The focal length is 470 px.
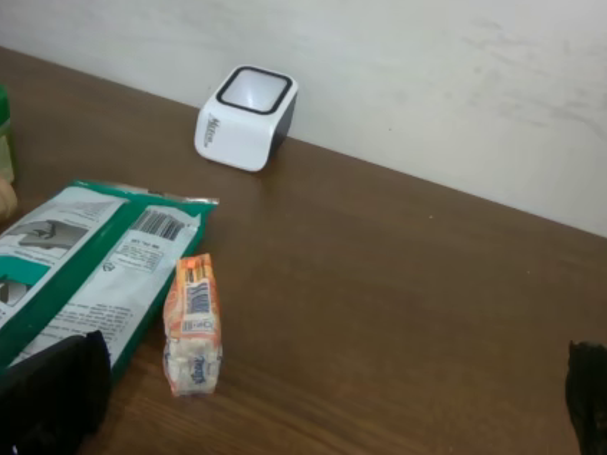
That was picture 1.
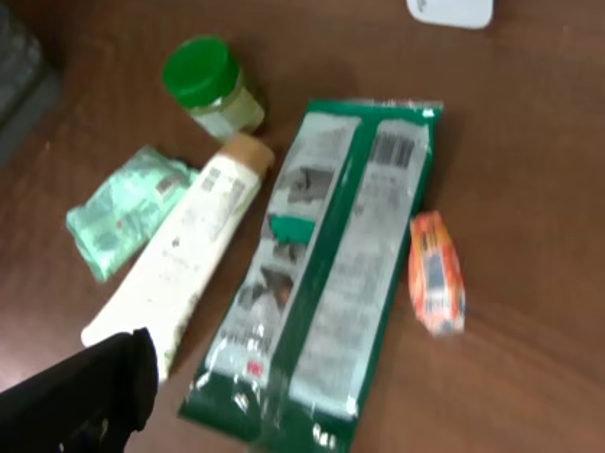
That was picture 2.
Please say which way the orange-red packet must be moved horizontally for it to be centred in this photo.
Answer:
left
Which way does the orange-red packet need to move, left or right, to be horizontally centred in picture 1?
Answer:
right
